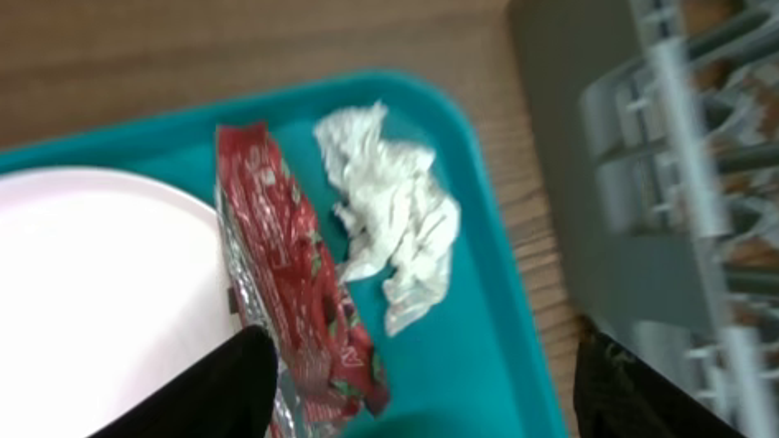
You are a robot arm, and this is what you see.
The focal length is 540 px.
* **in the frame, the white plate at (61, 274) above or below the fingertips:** above
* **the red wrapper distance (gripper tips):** 11.9 cm
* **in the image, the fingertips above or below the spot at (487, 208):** below
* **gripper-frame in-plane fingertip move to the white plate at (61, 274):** left by 15.2 cm, down by 6.5 cm
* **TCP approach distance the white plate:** 10.7 cm
